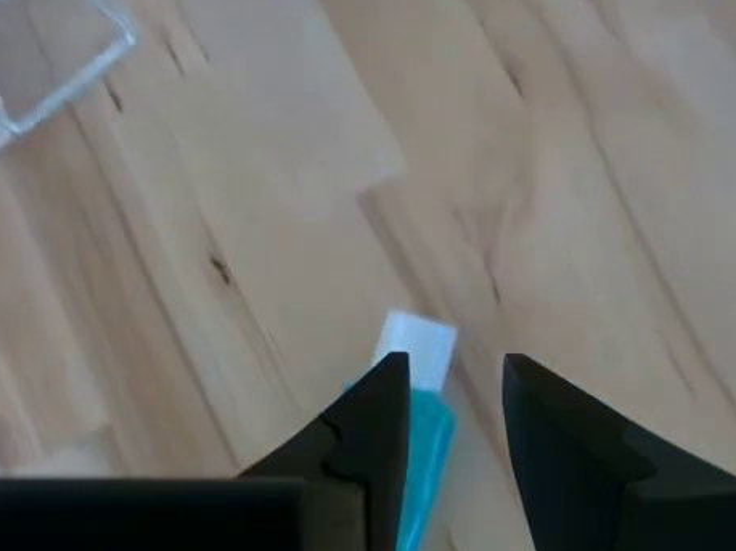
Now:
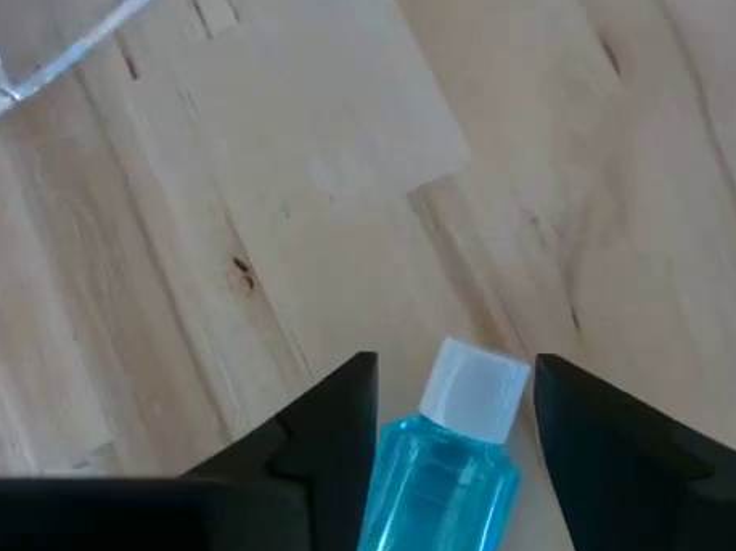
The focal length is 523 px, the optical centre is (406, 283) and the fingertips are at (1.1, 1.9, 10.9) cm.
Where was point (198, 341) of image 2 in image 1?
[182, 331]
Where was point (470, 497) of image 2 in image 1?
[417, 444]
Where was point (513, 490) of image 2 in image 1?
[448, 437]
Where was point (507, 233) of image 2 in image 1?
[436, 225]
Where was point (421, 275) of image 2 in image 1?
[370, 264]
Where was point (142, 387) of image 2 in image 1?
[133, 374]
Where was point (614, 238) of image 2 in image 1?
[523, 226]
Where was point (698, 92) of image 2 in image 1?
[585, 107]
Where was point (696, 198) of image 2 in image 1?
[588, 193]
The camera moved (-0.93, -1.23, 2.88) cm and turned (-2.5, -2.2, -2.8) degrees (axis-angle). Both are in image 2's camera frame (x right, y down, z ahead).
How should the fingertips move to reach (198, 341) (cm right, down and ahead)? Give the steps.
Same point in image 1: (182, 331)
Lens distortion: small
Corrected for the turn = (182, 331) rotated by (2.5, 2.2, 2.8) degrees = (204, 297)
Parallax in y = 297 - 341 = -44 px
Pixels from centre = 297 - 283 = 14 px
Depth = (focal length * move down - pixels from centre * move ahead) / parallax = (523 * (-1.23) - 14 * 2.88) / (-44) = (-643.29 - 40.32) / (-44) = -683.61 / (-44) = 15.5 cm
Right of the camera = (x - centre x) * depth / focal length = (198 - 406) * 15.5 / 523 = -6.2 cm
Down from the camera = (y - centre y) * depth / focal length = (341 - 283) * 15.5 / 523 = 1.7 cm
Offset = (right, down, depth) - fingertips = (-6.2, 1.7, 15.5) - (1.1, 1.9, 10.9) = (-7.3, -0.2, 4.6) cm
Between the fingers? no
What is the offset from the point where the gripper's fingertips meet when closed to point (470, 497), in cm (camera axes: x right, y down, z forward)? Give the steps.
Same point in image 1: (417, 444)
Lens distortion: small
Corrected for the turn = (417, 444) rotated by (2.5, 2.2, 2.8) degrees = (430, 420)
Parallax in y = 420 - 497 = -77 px
Pixels from centre = 420 - 283 = 137 px
Depth = (focal length * move down - pixels from centre * move ahead) / parallax = (523 * (-1.23) - 137 * 2.88) / (-77) = (-643.29 - 394.56) / (-77) = -1037.85 / (-77) = 13.5 cm
Right of the camera = (x - centre x) * depth / focal length = (470 - 406) * 13.5 / 523 = 1.7 cm
Down from the camera = (y - centre y) * depth / focal length = (497 - 283) * 13.5 / 523 = 5.5 cm
Offset = (right, down, depth) - fingertips = (1.7, 5.5, 13.5) - (1.1, 1.9, 10.9) = (0.6, 3.6, 2.6) cm
Between the fingers? no
